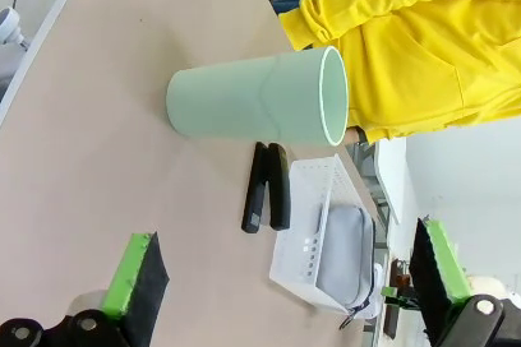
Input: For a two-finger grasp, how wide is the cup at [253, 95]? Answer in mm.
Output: I'd put it at 73 millimeters.
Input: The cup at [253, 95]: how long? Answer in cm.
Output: Probably 17.6 centimeters.
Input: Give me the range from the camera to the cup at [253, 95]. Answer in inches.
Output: Approximately 15.5 inches.
